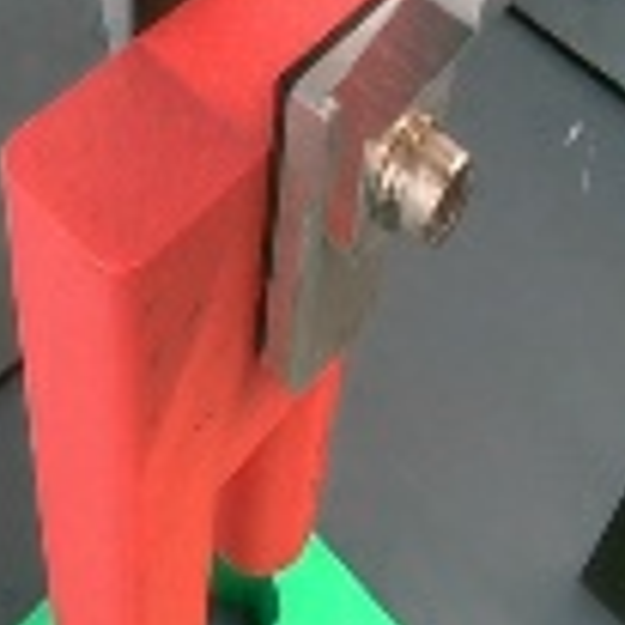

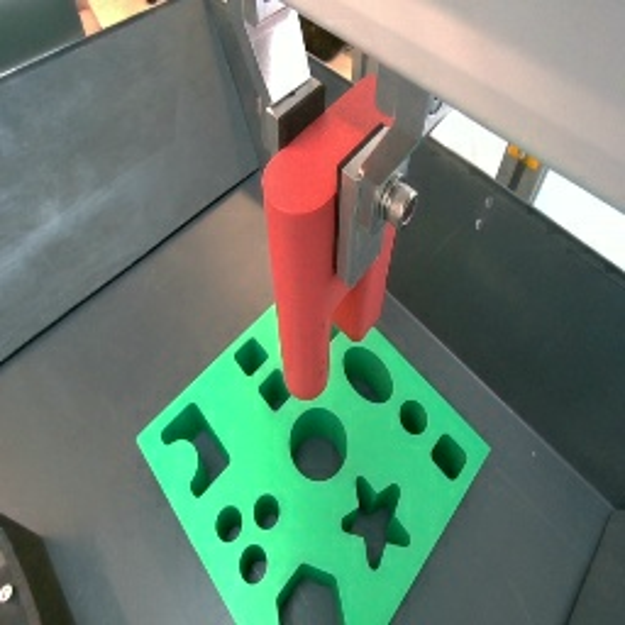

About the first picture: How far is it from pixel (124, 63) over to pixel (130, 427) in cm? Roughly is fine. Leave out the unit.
4

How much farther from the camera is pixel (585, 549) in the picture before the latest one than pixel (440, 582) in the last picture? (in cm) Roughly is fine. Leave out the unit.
12

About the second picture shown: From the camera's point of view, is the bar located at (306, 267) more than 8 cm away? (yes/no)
Yes

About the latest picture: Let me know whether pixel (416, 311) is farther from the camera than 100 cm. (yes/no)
No

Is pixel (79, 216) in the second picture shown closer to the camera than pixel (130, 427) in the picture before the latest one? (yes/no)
No

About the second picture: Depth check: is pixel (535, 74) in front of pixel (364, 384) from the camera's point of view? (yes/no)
Yes

